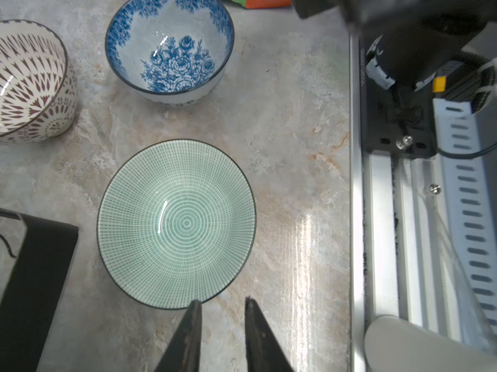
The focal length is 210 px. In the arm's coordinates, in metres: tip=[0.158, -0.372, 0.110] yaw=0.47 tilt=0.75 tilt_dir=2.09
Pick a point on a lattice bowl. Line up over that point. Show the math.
Lattice bowl: at (3, 84)
Going straight down, the gripper lands at: (227, 291)
Error right in the image ≈ -0.227 m
Error up in the image ≈ 0.177 m
Image right, in the arm's axes = (cos(yaw), sin(yaw)) = (cos(0.47), sin(0.47)) = (0.892, 0.453)
Image up, in the arm's axes = (-sin(yaw), cos(yaw)) = (-0.453, 0.892)
Move = error right × image right + error up × image up = -0.227 × (0.892, 0.453) + 0.177 × (-0.453, 0.892) = (-0.283, 0.055) m
New position = tip + move = (0.158, -0.372) + (-0.283, 0.055) = (-0.125, -0.317) m
Distance to move = √((-0.283)² + 0.055²) = 0.288 m
Lined up already (within 0.02 m)? 0.288 ≥ 0.02, so no
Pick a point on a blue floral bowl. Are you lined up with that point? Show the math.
Blue floral bowl: at (169, 39)
Going straight down, the gripper lands at: (227, 291)
Error right in the image ≈ -0.064 m
Error up in the image ≈ 0.236 m
Image right, in the arm's axes = (cos(yaw), sin(yaw)) = (cos(0.47), sin(0.47)) = (0.892, 0.453)
Image up, in the arm's axes = (-sin(yaw), cos(yaw)) = (-0.453, 0.892)
Move = error right × image right + error up × image up = -0.064 × (0.892, 0.453) + 0.236 × (-0.453, 0.892) = (-0.164, 0.182) m
New position = tip + move = (0.158, -0.372) + (-0.164, 0.182) = (-0.006, -0.190) m
Distance to move = √((-0.164)² + 0.182²) = 0.245 m
Lined up (within 0.02 m)? 0.245 ≥ 0.02, so no
